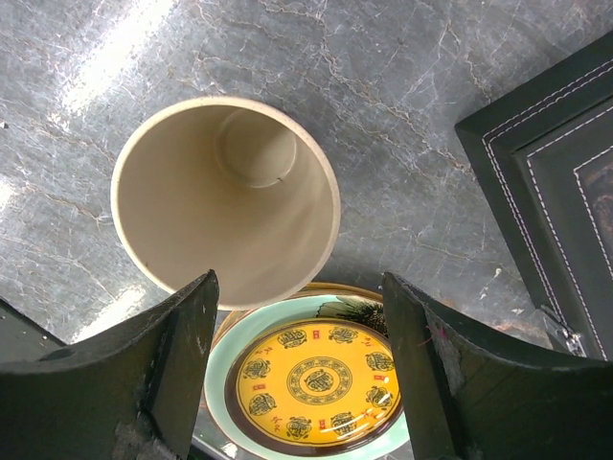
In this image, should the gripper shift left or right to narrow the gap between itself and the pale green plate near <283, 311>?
left
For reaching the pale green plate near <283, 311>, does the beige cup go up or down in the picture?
down
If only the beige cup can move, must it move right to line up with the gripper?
yes
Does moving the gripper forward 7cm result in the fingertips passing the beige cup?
no
